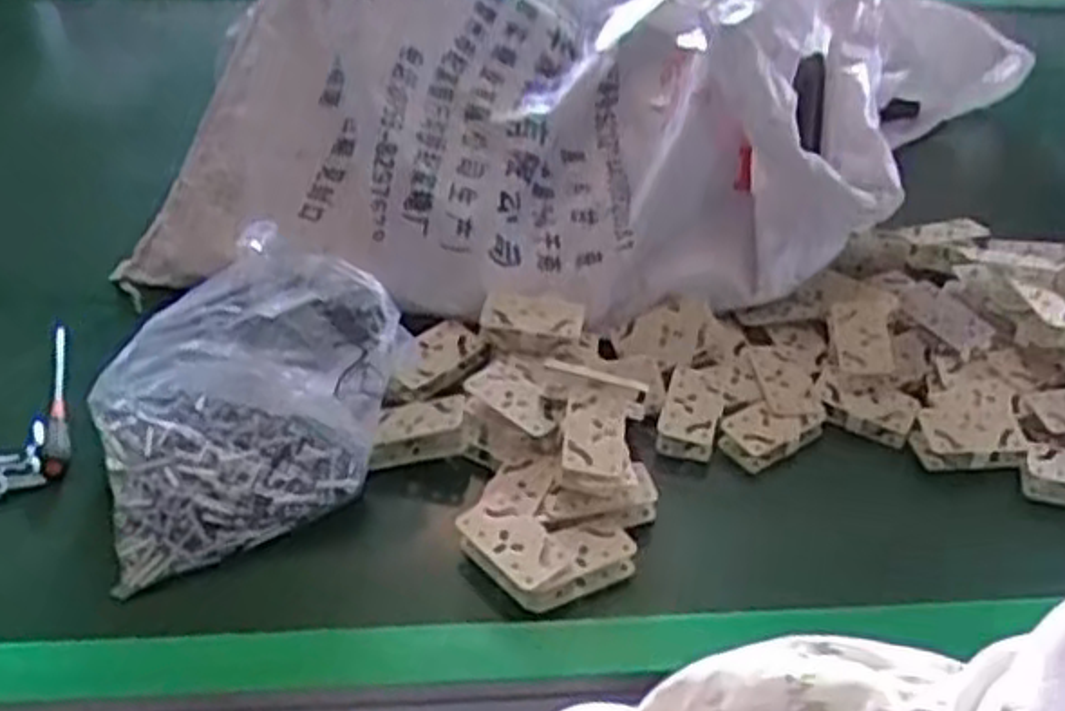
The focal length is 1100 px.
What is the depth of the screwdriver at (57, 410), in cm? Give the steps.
Edge pixels: (56, 325), (56, 479)
Actual size across the view ≈ 11.6 cm
Size in the image = 479 − 325 = 154 px
Depth = focal length × actual size ÷ size in the image = 1100 × 11.6 ÷ 154 = 82.9 cm
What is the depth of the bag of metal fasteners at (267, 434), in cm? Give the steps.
Edge pixels: (111, 595), (405, 328)
Actual size across the view ≈ 27.6 cm
Size in the image = √((405 − 111)² + (595 − 328)²) = 397 px
Depth = focal length × actual size ÷ size in the image = 1100 × 27.6 ÷ 397 = 76.5 cm
